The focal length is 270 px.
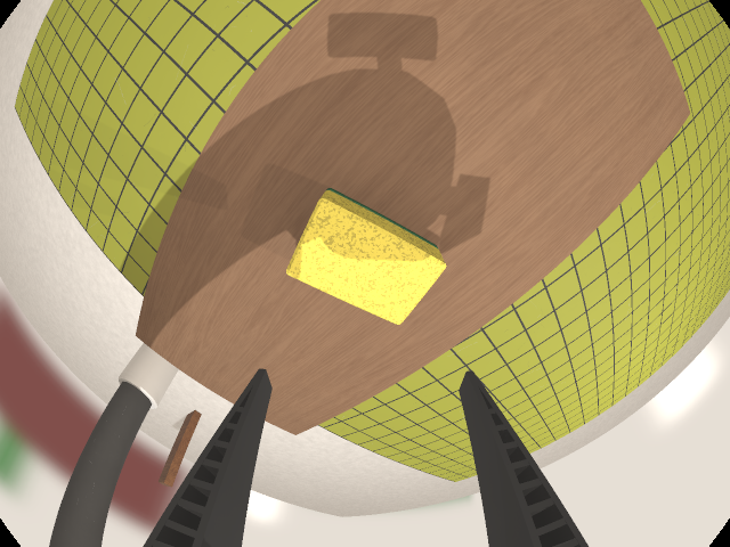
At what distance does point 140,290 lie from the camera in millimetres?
235

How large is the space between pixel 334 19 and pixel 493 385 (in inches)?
15.31

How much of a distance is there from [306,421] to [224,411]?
198.6 cm

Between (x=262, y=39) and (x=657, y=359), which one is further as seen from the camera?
(x=657, y=359)

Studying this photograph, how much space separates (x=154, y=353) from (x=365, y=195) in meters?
0.469

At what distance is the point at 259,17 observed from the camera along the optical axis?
11.7 centimetres

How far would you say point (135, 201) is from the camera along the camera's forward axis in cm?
18.4

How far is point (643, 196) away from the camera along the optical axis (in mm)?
162

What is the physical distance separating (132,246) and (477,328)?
0.355m

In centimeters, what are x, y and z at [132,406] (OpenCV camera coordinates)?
(-37.5, 21.5, 29.1)

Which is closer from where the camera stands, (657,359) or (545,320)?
(545,320)

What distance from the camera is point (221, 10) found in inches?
4.33

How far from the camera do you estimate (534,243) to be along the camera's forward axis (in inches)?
7.74

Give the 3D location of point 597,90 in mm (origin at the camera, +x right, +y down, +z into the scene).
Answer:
(184, -145, 125)

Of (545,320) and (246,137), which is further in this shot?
(545,320)

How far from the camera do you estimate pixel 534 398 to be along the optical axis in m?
0.314

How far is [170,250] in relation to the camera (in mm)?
209
